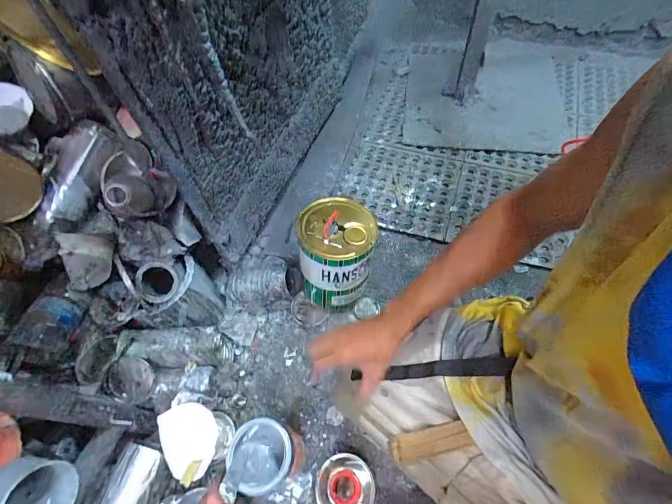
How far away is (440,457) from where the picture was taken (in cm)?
47.7

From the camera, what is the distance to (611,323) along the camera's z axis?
0.274 metres

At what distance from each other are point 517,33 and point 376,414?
132.0 cm

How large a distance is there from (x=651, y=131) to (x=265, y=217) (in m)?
0.789

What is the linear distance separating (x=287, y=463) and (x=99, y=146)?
0.616 meters

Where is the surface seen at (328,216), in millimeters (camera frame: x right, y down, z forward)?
(-14, -72, 717)

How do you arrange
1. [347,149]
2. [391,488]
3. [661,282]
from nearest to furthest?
[661,282] < [391,488] < [347,149]

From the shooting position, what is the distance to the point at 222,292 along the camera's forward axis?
2.681 feet

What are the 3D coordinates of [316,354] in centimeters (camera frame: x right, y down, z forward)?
(-3.1, 16.1, 55.1)

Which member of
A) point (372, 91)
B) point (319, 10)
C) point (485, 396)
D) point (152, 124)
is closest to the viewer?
point (485, 396)

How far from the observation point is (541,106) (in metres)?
1.112

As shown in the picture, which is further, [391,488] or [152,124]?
[391,488]

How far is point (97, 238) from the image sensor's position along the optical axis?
586mm

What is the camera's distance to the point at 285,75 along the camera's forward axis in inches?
30.26

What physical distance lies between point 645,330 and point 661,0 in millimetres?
1473

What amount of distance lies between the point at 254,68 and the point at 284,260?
1.340 ft

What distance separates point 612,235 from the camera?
0.256 m

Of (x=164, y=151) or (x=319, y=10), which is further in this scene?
(x=319, y=10)

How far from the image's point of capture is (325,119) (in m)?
1.042

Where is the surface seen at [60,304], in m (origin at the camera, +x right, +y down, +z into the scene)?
(-0.471, 0.090, 0.600)

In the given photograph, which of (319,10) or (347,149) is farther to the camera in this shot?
(347,149)

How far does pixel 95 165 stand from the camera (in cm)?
60.1

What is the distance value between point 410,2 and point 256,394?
146.3 cm
